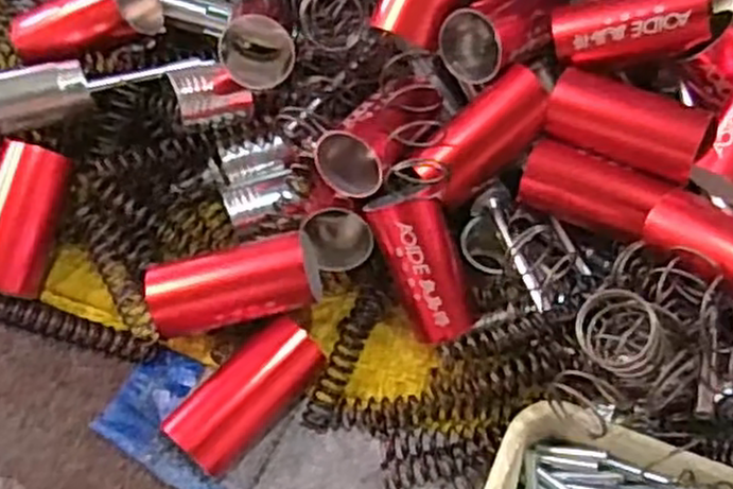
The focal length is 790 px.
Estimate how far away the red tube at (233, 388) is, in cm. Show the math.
Endpoints: (184, 456), (308, 332)
Physical size ≈ 6.7 cm
Apparent size = √((308 - 184)² + (456 - 332)²) = 175 px
Depth = focal length · physical size / apparent size = 790 · 6.7 / 175 = 30.2 cm
